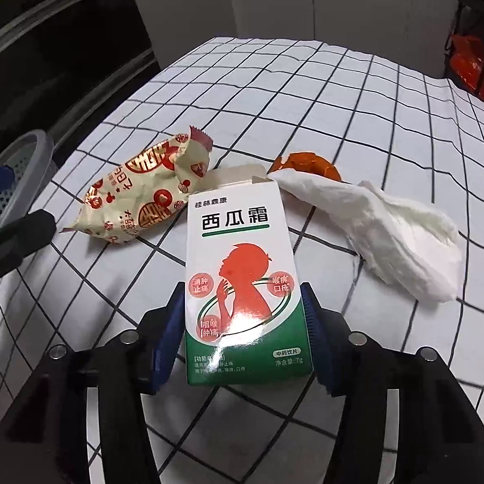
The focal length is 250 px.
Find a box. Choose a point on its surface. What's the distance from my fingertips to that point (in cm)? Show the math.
Where the fingertips would meet: at (245, 300), depth ≈ 12.9 cm
Box: at (245, 317), depth ≈ 9.6 cm
Ahead = object depth − fingertip depth = 9.6 − 12.9 = -3.3 cm
Right of the fingertips ≈ 0.0 cm
Down from the fingertips ≈ -0.2 cm
Total distance = √(ahead² + right² + down²) = √((-3.3)² + 0.0² + (-0.2)²) = 3.3 cm
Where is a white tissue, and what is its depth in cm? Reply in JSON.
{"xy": [396, 236], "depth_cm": 9.1}
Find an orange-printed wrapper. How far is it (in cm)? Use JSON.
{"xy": [152, 186], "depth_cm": 13.7}
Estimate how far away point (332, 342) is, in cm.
7.4
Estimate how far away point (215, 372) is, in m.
0.09
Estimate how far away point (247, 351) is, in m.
0.09
